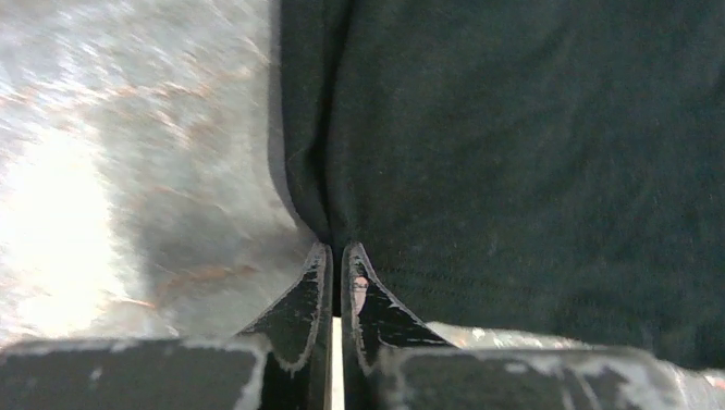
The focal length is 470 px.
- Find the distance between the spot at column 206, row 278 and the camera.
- 0.139 metres
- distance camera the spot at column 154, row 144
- 0.129 metres
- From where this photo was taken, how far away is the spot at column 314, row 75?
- 0.145 metres
